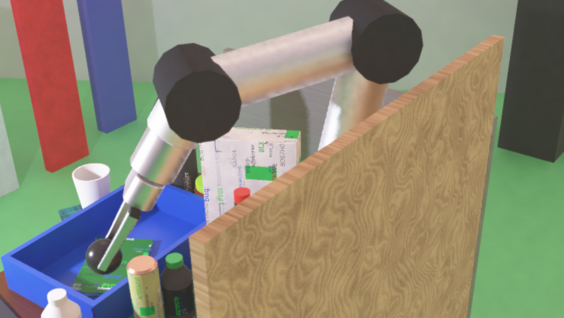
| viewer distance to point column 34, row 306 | 1.3 metres |
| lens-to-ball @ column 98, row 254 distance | 1.1 metres |
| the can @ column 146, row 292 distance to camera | 1.2 metres |
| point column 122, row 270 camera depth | 1.4 metres |
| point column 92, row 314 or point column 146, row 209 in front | point column 146, row 209 |
